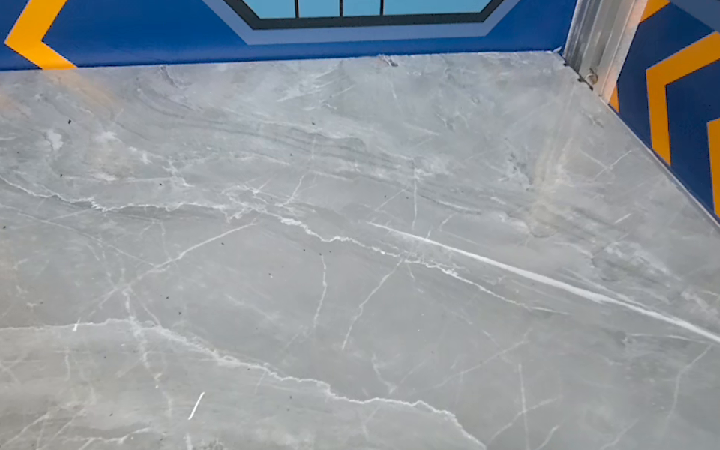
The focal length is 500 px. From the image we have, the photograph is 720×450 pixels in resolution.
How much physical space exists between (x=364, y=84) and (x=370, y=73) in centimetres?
1.7

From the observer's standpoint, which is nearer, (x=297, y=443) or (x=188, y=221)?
(x=297, y=443)

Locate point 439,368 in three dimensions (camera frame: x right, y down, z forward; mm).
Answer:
(34, 58, 209)

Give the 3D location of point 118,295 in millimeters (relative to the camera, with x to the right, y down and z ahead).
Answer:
(-112, 32, 235)

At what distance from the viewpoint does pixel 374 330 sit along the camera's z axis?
0.224 meters

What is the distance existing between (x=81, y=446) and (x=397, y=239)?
0.166 m

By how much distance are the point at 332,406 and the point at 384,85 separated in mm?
262

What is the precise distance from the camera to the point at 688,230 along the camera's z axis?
279 mm

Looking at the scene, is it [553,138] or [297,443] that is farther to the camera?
[553,138]

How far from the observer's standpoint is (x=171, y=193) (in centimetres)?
29.2

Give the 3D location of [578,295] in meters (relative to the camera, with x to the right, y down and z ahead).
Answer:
(0.106, 0.033, 0.241)

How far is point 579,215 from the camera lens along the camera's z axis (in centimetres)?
28.6

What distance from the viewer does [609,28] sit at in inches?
17.96

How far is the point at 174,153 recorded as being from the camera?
321 millimetres

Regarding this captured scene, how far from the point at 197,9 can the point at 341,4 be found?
0.118 metres

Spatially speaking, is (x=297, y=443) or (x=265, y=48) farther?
(x=265, y=48)

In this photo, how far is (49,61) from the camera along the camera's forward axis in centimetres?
43.8

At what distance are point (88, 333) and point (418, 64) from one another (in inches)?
12.22

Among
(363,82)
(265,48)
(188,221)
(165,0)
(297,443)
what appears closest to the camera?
(297,443)

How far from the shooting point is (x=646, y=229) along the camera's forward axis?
279 millimetres

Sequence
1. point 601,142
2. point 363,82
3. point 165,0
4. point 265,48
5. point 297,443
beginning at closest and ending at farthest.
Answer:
1. point 297,443
2. point 601,142
3. point 363,82
4. point 165,0
5. point 265,48

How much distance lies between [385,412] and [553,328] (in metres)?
0.088

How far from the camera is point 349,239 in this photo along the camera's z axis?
0.267m
